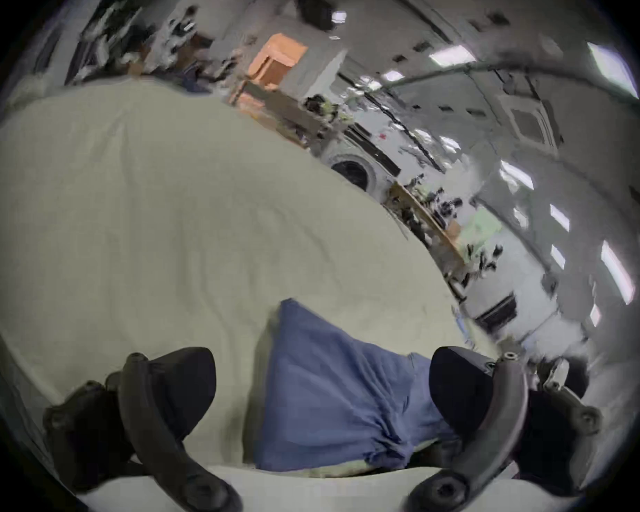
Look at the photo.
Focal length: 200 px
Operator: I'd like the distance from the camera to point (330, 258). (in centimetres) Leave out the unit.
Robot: 37.9
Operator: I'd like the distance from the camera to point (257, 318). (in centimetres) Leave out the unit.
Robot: 20.1
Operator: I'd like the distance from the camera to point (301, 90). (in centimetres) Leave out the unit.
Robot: 443.9
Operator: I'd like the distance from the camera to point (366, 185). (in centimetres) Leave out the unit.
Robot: 153.6
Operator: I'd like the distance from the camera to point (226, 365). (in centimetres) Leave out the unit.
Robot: 14.8
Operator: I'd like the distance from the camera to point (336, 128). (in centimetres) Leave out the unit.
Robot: 128.9
